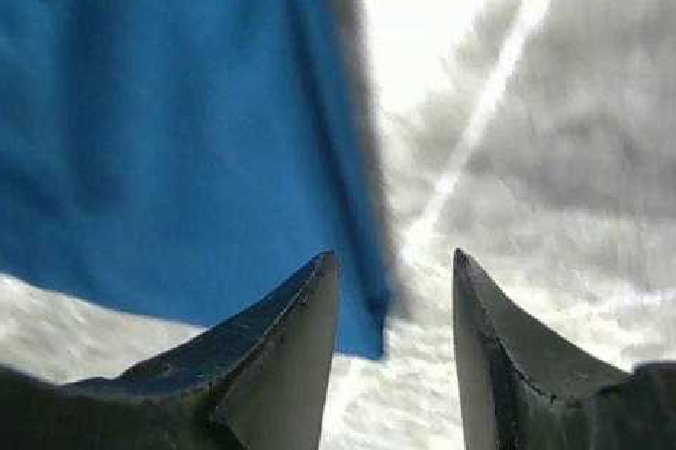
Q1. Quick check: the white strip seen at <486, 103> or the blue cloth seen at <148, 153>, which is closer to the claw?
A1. the white strip

